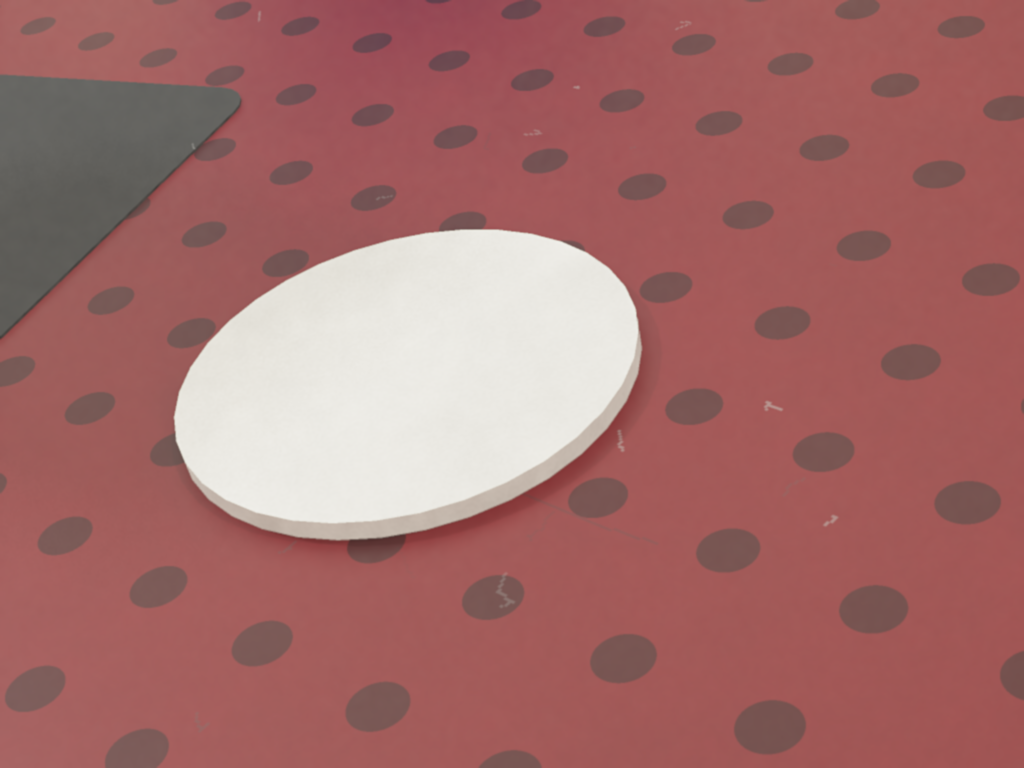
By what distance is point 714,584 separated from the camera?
305 mm

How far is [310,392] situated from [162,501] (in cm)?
3.5

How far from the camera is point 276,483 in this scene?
343 mm

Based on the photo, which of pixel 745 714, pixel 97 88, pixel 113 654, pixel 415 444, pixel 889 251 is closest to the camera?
pixel 745 714

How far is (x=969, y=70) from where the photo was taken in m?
0.416

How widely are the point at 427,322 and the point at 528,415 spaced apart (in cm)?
4.1

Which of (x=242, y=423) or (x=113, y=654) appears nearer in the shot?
(x=113, y=654)

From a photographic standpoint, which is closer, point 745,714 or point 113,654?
point 745,714

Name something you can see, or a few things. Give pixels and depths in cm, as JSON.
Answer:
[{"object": "coaster", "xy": [408, 384], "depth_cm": 35.9}]

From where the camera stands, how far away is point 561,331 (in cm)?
36.2

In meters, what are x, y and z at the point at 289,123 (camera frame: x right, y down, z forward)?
(-0.054, -0.064, 0.463)

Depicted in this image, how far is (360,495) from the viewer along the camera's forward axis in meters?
0.335

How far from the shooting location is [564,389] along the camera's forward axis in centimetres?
34.8

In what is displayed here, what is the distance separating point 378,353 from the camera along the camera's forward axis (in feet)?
1.212

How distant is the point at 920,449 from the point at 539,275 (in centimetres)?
9.3

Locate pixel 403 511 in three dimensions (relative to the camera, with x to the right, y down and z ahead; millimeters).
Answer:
(-19, 22, 329)

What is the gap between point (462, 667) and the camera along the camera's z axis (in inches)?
11.87

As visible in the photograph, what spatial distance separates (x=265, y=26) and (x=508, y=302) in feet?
0.566
